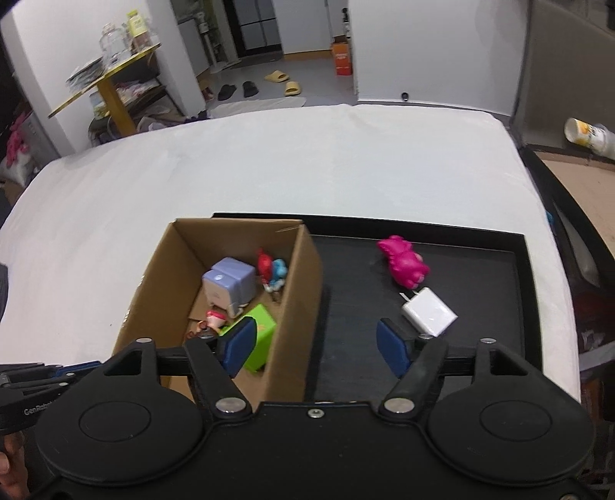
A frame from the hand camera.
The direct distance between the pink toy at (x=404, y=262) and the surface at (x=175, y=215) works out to three hundred eighty-three millimetres.
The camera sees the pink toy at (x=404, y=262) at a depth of two hundred eighty-nine millimetres.
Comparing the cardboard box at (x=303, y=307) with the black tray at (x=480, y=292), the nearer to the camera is the cardboard box.
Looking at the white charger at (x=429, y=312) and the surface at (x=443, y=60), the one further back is the surface at (x=443, y=60).
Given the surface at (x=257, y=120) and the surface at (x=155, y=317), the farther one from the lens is the surface at (x=257, y=120).
